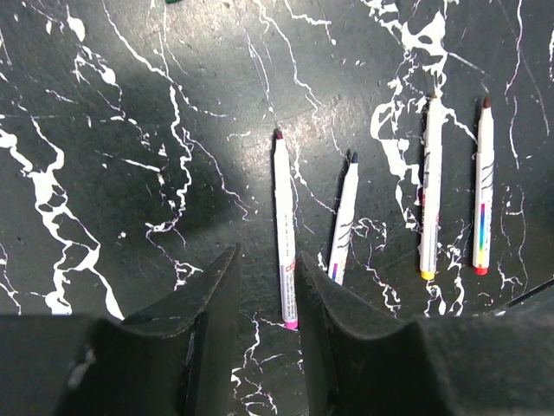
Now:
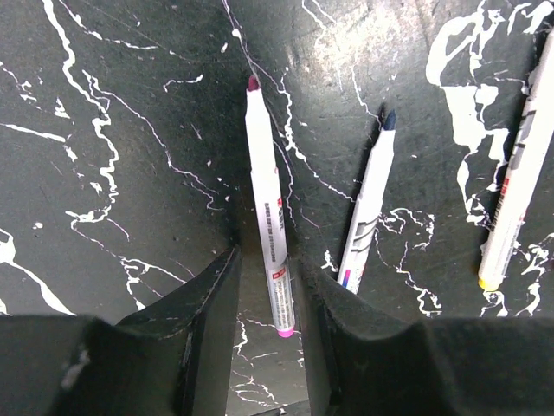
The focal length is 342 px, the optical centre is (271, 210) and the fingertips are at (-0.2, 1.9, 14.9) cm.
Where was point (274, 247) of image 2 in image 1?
[288, 244]
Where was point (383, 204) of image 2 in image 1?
[354, 214]
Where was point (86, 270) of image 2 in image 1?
[146, 274]
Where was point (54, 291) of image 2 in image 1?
[115, 295]
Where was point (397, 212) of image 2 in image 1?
[363, 221]
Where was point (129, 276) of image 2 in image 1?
[178, 278]
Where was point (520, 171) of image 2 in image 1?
[430, 188]
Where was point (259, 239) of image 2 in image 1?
[276, 242]
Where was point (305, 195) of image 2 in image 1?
[306, 209]
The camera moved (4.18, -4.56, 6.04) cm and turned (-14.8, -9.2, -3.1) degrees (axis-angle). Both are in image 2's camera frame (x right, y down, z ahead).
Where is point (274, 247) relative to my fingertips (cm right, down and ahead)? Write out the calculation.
Same point in image 1: (288, 244)
Lens distortion: small
Corrected for the turn = (288, 244) rotated by (14.8, 9.2, 3.1) degrees = (345, 157)
Parallax in y = 157 - 247 = -90 px
Pixels from centre = 157 - 210 = -53 px
Depth = (focal length * move down - pixels from centre * move ahead) / parallax = (342 * (-4.56) - (-53) * 6.04) / (-90) = (-1559.52 - (-320.12)) / (-90) = -1239.4 / (-90) = 13.8 cm
Right of the camera = (x - centre x) * depth / focal length = (274 - 271) * 13.8 / 342 = 0.1 cm
Down from the camera = (y - centre y) * depth / focal length = (247 - 210) * 13.8 / 342 = 1.5 cm
From the fingertips = (right, down, depth) - fingertips = (0.1, 1.5, 13.8) - (-0.2, 1.9, 14.9) = (0.3, -0.4, -1.1) cm
Between the fingers? maybe
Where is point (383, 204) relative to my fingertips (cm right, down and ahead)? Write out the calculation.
Same point in image 1: (354, 214)
Lens distortion: small
Corrected for the turn = (354, 214) rotated by (14.8, 9.2, 3.1) degrees = (421, 128)
Parallax in y = 128 - 204 = -76 px
Pixels from centre = 128 - 210 = -82 px
Depth = (focal length * move down - pixels from centre * move ahead) / parallax = (342 * (-4.56) - (-82) * 6.04) / (-76) = (-1559.52 - (-495.28)) / (-76) = -1064.24 / (-76) = 14.0 cm
Right of the camera = (x - centre x) * depth / focal length = (383 - 271) * 14.0 / 342 = 4.6 cm
Down from the camera = (y - centre y) * depth / focal length = (204 - 210) * 14.0 / 342 = -0.2 cm
From the fingertips = (right, down, depth) - fingertips = (4.6, -0.2, 14.0) - (-0.2, 1.9, 14.9) = (4.8, -2.1, -0.9) cm
Between the fingers? no
